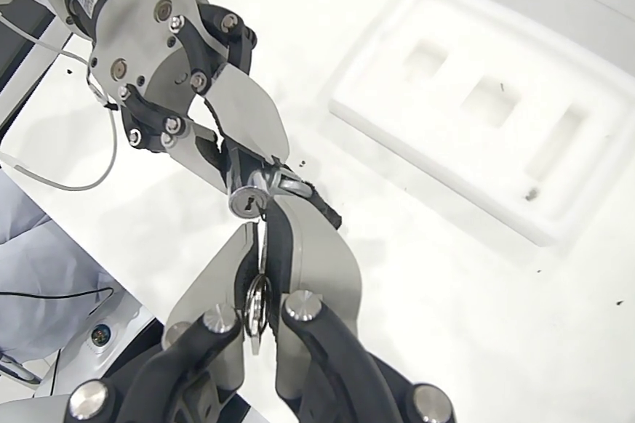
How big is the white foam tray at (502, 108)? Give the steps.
True span ≈ 32.8 cm
Edges: (374, 25), (613, 179)
Span in pixels = sqrt((613 - 374)^2 + (179 - 25)^2) = 284 px
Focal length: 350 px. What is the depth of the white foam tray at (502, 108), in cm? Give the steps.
Depth = focal length * true span / span in pixels = 350 * 32.8 / 284 = 40.4 cm
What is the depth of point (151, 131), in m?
0.19
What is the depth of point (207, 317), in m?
0.08
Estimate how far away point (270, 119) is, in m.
0.17
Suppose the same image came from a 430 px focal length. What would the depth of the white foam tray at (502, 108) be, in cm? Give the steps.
Depth = focal length * true span / span in pixels = 430 * 32.8 / 284 = 49.7 cm
